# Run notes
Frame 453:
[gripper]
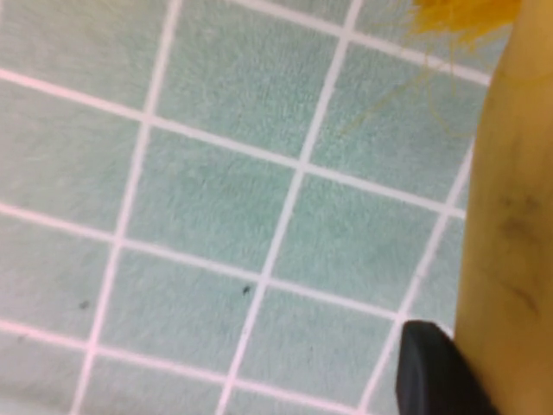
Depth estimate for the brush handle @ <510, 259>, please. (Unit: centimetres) approx. 9.6 cm
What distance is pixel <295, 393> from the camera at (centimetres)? approx. 18.4 cm
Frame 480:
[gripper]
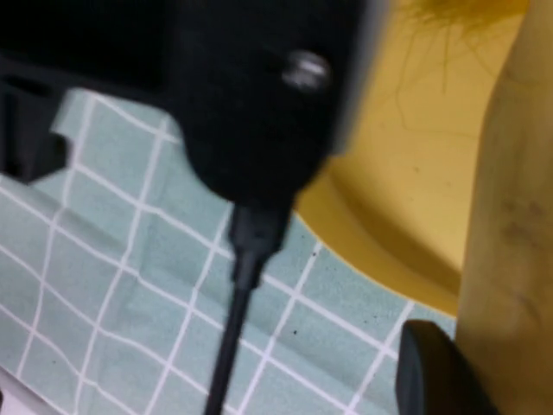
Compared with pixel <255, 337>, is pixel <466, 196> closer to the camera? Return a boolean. true
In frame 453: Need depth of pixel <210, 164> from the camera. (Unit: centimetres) approx. 15.9 cm
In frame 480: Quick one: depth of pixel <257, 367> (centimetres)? approx. 27.2 cm
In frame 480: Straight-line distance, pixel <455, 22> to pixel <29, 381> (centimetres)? approx. 32.5 cm
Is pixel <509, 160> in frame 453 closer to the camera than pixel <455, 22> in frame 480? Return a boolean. true
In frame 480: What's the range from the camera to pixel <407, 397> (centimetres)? approx. 10.9 cm
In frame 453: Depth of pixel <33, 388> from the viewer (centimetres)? approx. 18.0 cm
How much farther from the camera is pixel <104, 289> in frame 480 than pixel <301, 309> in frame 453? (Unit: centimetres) 12.9 cm
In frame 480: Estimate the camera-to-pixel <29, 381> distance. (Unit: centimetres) approx. 34.5 cm
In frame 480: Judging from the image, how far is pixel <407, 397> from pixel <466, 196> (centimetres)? approx. 12.6 cm
